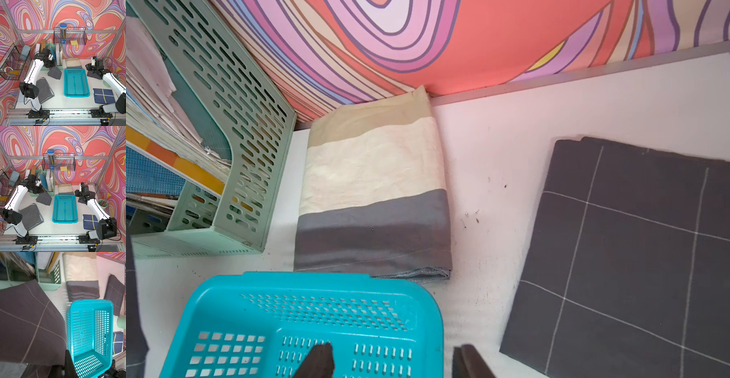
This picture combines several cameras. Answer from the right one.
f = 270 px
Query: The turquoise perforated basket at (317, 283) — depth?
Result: It's about 0.238 m away.
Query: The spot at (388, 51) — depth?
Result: It's about 0.424 m away.
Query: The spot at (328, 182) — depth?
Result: It's about 0.401 m away.
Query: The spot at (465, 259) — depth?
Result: It's about 0.325 m away.
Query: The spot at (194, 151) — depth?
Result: It's about 0.317 m away.
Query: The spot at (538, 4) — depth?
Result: It's about 0.373 m away.
